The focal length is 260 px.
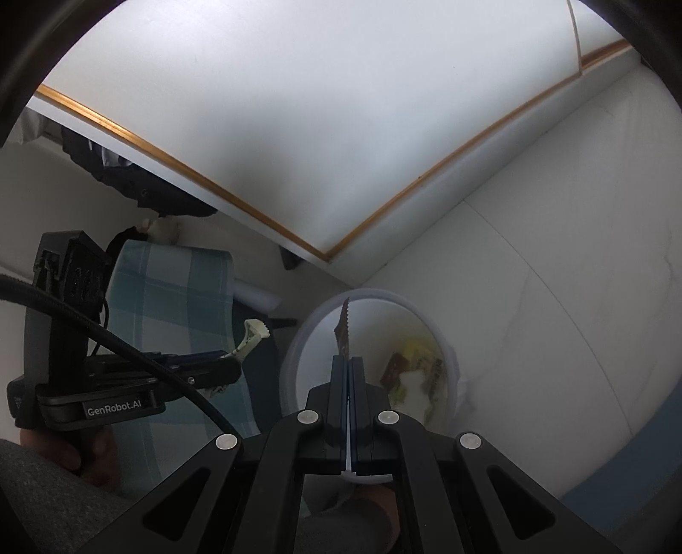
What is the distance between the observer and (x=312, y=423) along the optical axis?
0.245 ft

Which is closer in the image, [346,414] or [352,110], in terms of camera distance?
[346,414]

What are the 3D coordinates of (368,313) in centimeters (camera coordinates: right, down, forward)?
(2.2, 1.9, 28.6)

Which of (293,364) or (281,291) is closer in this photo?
(293,364)

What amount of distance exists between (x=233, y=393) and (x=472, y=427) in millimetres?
355

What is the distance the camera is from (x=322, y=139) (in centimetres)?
26.4

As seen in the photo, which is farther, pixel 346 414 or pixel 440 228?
pixel 440 228

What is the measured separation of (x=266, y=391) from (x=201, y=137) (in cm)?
34.7

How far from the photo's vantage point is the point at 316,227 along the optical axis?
36.9 cm

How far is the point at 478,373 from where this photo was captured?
0.36 meters

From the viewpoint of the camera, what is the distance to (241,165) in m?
0.25

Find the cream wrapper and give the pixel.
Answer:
(253,336)

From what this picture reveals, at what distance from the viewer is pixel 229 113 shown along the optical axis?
0.20 meters

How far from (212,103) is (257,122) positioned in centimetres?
5.5

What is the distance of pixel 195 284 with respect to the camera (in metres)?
0.35

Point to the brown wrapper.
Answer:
(343, 328)

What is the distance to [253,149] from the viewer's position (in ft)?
0.79

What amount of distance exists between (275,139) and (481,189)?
1.303 feet

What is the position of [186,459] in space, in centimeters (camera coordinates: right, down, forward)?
(-16.3, 16.4, 18.9)

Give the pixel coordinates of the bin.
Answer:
(298, 341)
